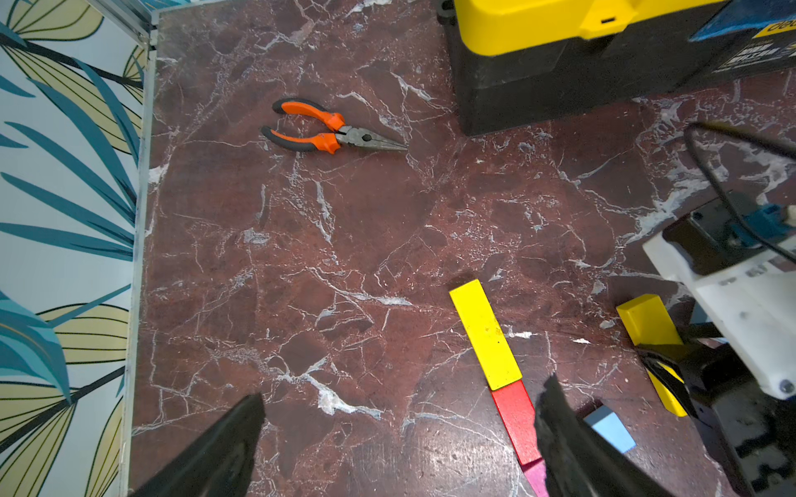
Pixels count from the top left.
Tell me the horizontal and vertical moves to align the end effector with the light-blue block at column 603, row 420.
[A] right: 17.5 centimeters and down: 14.2 centimeters
[B] left: 17.5 centimeters and up: 14.2 centimeters
[C] left: 17.5 centimeters and down: 14.2 centimeters
[D] right: 17.5 centimeters and up: 14.2 centimeters
A
Tell me whether the red block at column 512, row 401 is left or right of the end effector.
[A] left
[B] right
B
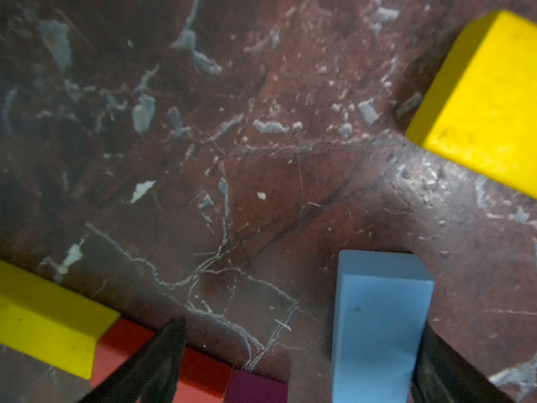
Tell me the horizontal and vertical moves to align the end effector with the light-blue block at column 384, row 281.
[A] left: 2.9 centimeters and down: 3.2 centimeters
[B] right: 2.9 centimeters and down: 3.2 centimeters
[C] right: 2.9 centimeters and up: 3.2 centimeters
[D] left: 2.9 centimeters and up: 3.2 centimeters
C
Tell me whether the magenta cube at column 251, row 388 is left or right of the end effector.
[A] right
[B] left
B
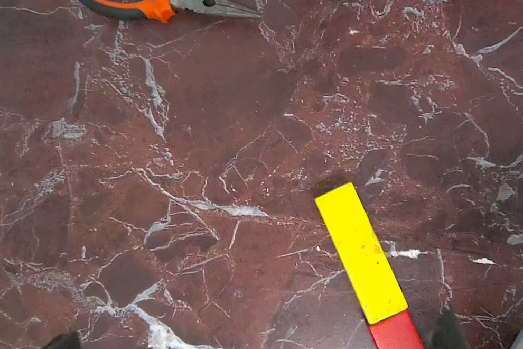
Tell me whether the yellow bar at column 369, row 272 is left or right of the end effector.
[A] right
[B] left
A
